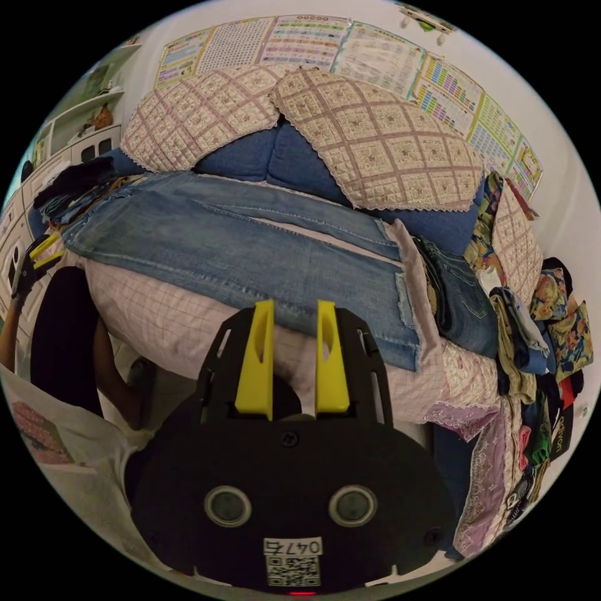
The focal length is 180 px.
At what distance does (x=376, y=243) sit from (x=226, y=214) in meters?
0.43

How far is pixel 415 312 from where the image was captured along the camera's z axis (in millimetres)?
351

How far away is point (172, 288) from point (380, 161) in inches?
29.16

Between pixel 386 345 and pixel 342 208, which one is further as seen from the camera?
pixel 342 208

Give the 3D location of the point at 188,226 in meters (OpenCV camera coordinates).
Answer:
(-0.256, -0.175, 0.330)

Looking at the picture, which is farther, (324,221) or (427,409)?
(324,221)

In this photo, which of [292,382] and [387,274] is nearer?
[292,382]

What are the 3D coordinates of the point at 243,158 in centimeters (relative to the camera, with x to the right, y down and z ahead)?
(-22.8, -57.4, 53.6)

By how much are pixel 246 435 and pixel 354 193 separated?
0.72m

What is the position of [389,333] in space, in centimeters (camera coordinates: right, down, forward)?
(16.7, 5.6, 30.5)

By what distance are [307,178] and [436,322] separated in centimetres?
63.1

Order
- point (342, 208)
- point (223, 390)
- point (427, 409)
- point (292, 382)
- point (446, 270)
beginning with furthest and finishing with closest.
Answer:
1. point (342, 208)
2. point (446, 270)
3. point (427, 409)
4. point (292, 382)
5. point (223, 390)

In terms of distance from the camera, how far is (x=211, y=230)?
1.116ft

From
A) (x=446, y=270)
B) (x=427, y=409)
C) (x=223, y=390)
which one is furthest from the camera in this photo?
(x=446, y=270)

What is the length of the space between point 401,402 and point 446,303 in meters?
0.24

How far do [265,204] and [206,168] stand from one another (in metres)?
0.41

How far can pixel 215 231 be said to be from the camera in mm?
341

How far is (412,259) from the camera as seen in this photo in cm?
42.9

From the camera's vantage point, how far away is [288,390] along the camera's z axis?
0.761 ft

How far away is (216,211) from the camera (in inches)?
15.31

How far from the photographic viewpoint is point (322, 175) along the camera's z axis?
0.54 metres

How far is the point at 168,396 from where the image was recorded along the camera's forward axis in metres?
0.58

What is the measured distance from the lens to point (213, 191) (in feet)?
1.51
